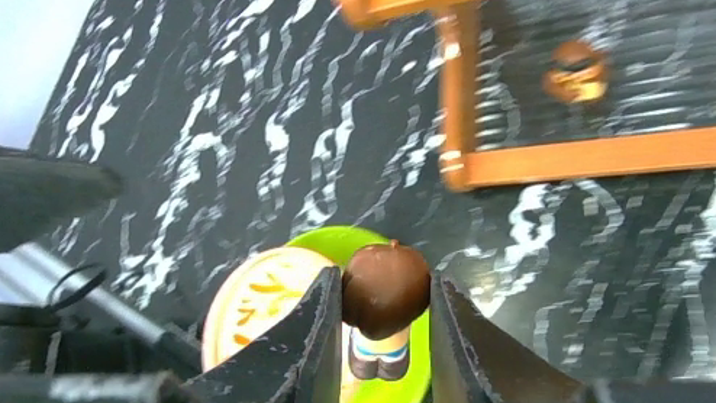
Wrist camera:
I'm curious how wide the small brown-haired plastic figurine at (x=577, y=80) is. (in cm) 3.2
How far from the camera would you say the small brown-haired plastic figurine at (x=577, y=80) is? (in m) 0.304
